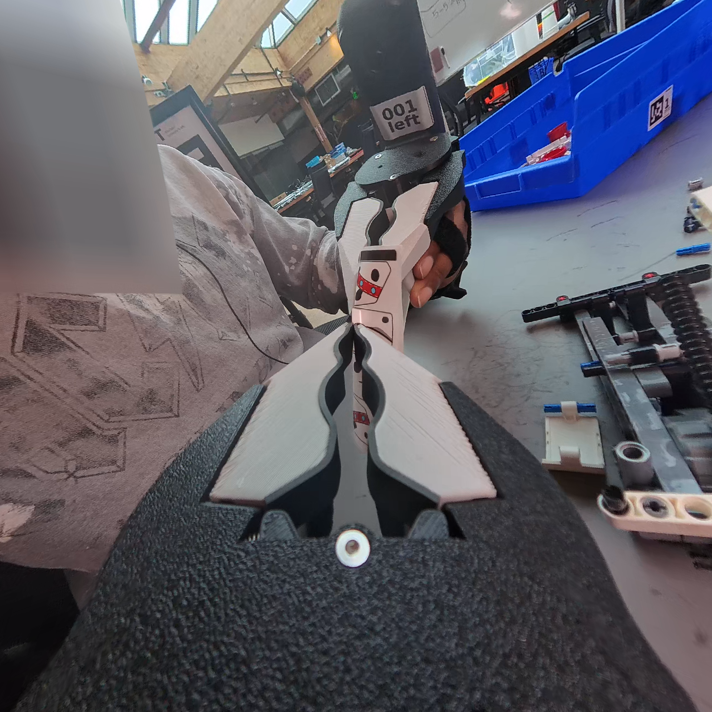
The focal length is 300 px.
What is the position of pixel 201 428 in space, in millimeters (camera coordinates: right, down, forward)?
(-126, 59, 243)

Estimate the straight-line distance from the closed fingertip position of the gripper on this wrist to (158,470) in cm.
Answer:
18.4

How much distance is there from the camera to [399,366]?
0.104 m

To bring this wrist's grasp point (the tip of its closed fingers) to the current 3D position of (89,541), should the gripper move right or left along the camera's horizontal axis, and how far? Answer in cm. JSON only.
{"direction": "left", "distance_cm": 17.0}

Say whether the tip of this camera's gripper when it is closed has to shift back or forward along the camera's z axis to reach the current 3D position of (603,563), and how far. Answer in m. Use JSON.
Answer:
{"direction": "back", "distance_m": 0.099}

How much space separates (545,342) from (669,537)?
0.135m

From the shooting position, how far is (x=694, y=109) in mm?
363

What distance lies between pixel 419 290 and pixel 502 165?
18.33 inches

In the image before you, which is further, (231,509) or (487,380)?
(487,380)

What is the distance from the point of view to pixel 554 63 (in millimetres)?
2730

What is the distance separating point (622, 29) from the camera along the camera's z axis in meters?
1.537

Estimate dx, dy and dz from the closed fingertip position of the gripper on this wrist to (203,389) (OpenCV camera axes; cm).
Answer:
(-13.0, 4.3, 10.1)

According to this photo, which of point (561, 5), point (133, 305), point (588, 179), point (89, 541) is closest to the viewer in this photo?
point (89, 541)

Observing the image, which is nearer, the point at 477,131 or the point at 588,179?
the point at 588,179

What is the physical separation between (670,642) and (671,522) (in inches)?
2.47

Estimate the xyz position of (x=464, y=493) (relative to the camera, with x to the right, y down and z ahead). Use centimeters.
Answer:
(2.4, 3.0, 6.5)

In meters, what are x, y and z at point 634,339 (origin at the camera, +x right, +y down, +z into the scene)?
(0.162, -0.010, 0.174)

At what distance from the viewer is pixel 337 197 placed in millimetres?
3706

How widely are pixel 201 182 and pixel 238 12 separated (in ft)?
19.583

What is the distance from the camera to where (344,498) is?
20.9 centimetres

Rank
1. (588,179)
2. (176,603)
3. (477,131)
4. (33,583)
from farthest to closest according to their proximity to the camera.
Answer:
(477,131), (588,179), (33,583), (176,603)

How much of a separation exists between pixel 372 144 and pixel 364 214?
15.594 feet

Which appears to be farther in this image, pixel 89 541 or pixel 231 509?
pixel 89 541

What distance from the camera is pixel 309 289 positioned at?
1.548ft

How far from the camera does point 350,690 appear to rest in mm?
38

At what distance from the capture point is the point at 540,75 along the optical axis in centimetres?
239.4

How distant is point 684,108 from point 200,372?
0.628 metres
